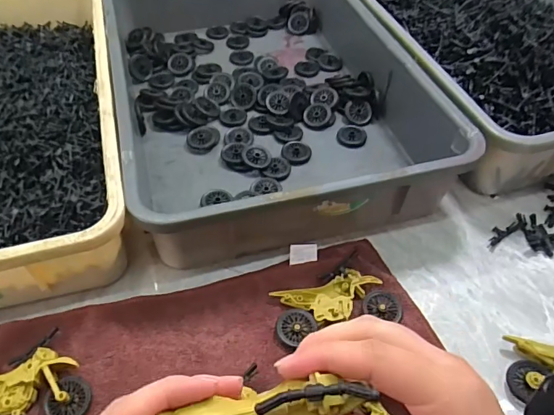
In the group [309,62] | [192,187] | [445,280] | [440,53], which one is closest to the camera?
[445,280]

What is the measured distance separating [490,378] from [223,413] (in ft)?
1.018

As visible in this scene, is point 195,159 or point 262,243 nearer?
point 262,243

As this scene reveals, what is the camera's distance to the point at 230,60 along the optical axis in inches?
28.42

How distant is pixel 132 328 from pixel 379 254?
26.3 cm

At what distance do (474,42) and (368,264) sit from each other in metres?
0.357

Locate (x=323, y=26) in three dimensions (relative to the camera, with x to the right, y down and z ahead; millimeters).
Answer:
(78, -305, 769)

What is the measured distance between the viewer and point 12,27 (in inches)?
26.76

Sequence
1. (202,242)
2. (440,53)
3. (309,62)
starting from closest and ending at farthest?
(202,242)
(440,53)
(309,62)

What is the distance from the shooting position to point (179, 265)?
0.463 metres

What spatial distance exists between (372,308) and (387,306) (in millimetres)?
13

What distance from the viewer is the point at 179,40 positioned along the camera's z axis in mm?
754

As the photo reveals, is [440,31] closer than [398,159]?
No

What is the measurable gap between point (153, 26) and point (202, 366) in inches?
22.92

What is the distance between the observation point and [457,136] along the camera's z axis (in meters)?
0.488

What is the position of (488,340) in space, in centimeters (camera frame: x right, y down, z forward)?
(19.9, 12.5, 42.7)

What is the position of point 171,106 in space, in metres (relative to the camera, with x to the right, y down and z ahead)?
(-0.144, -0.137, 0.603)

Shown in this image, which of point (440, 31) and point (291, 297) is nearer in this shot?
point (291, 297)

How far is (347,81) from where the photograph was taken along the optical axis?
661mm

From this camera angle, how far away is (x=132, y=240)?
0.476 metres

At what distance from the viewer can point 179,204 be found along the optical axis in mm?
523

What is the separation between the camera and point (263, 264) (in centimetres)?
47.3

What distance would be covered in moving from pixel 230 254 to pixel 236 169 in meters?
0.141
